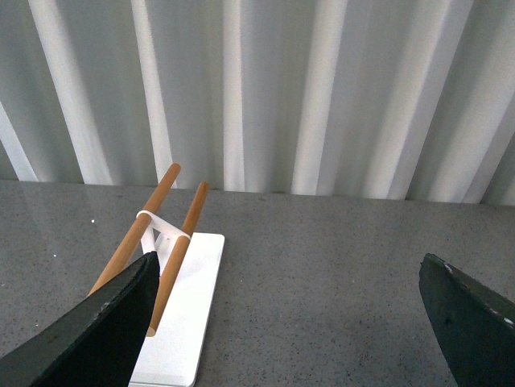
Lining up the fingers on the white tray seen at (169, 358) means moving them 108 mm to the left and 267 mm down.
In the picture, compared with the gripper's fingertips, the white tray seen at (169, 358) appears lower.
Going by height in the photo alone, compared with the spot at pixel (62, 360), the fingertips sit higher.
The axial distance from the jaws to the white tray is 145 mm.
